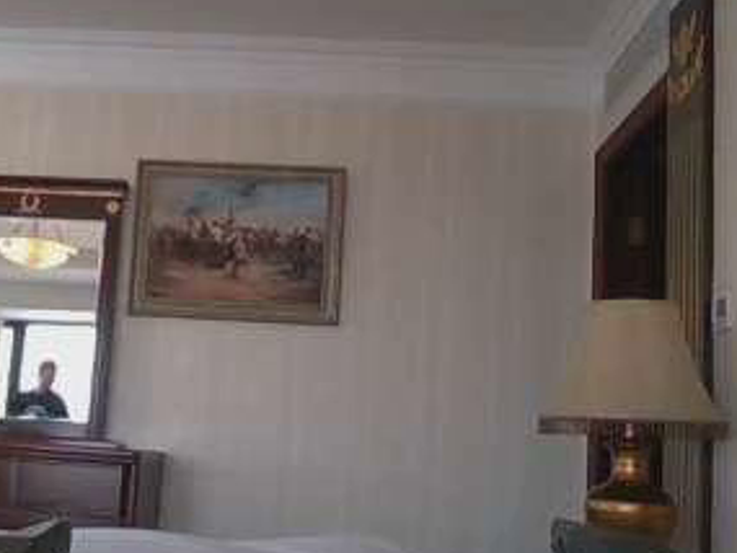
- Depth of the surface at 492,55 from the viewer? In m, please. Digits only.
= 4.027
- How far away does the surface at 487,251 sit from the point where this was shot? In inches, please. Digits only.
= 153.4
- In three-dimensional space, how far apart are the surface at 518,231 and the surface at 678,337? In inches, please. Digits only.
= 57.9
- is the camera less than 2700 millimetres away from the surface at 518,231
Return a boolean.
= False
